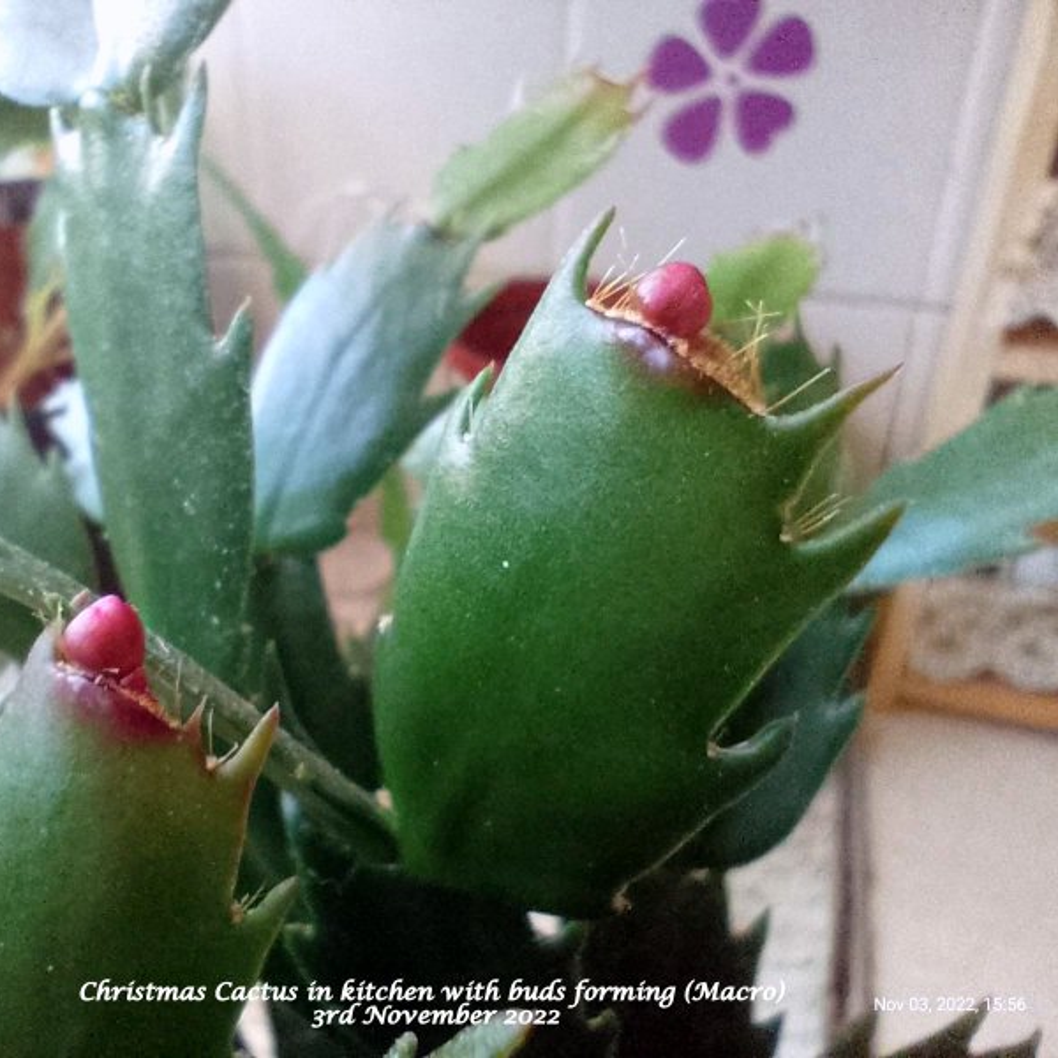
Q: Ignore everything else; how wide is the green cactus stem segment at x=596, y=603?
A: 25 mm
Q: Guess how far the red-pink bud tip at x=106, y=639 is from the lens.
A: 108 mm
